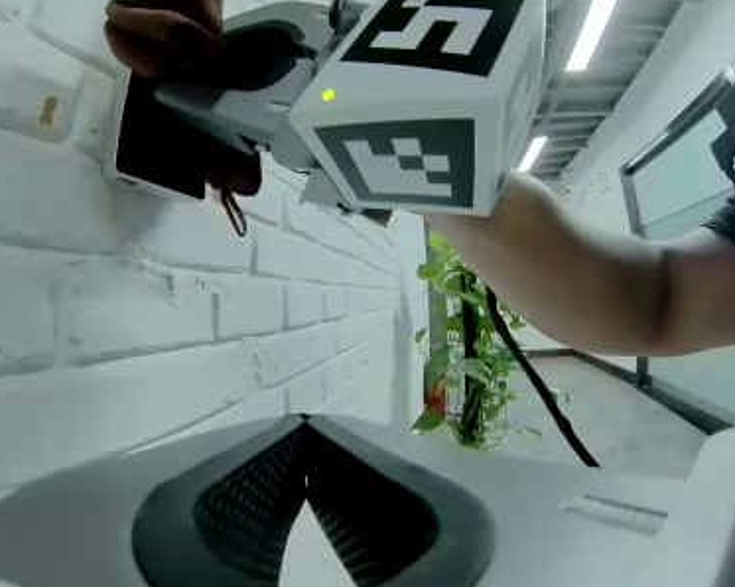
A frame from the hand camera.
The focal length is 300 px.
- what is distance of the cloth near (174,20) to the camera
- Around 7.4 centimetres.
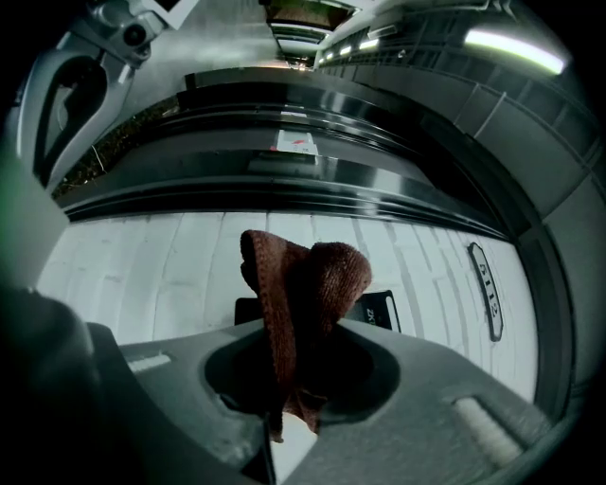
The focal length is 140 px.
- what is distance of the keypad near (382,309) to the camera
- Around 12.7 centimetres.
